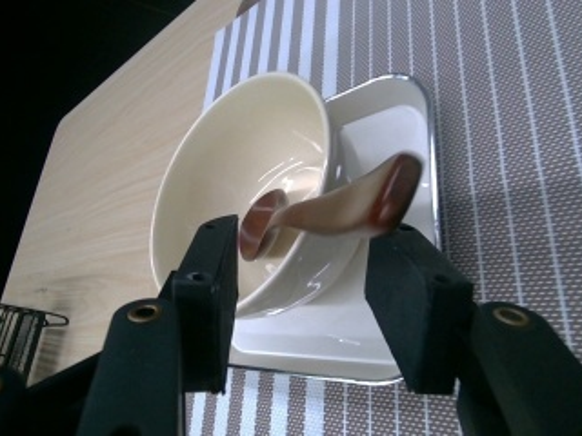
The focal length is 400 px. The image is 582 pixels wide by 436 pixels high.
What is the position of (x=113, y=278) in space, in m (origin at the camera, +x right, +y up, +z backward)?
(-0.175, -0.060, -0.379)

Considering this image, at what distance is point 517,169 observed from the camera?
0.171m

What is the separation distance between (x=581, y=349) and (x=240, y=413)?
0.167 metres

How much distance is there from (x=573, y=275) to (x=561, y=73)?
0.086 meters

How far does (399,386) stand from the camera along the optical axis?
0.570 ft

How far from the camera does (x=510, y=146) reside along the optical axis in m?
0.177

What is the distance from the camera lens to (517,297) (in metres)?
0.157

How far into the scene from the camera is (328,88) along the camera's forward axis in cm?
26.4

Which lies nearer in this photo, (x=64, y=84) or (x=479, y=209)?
(x=479, y=209)

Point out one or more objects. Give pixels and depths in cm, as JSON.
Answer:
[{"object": "brown wooden spoon", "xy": [335, 209], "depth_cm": 8.6}, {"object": "square white plate", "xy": [390, 117], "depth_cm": 21.9}, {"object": "striped placemat", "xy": [553, 182], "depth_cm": 16.2}, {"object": "cream bowl", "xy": [244, 171], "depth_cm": 23.6}]

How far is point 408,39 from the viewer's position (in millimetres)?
233

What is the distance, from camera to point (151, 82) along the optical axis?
1.554 feet

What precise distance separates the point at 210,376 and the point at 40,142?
1.416 meters

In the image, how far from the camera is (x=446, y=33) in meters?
0.217

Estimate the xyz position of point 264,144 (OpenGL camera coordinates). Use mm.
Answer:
(-15, 42, -227)

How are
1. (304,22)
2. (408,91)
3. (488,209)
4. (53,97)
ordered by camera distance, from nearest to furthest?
1. (488,209)
2. (408,91)
3. (304,22)
4. (53,97)

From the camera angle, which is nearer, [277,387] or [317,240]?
[317,240]

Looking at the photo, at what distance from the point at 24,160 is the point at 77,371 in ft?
4.535
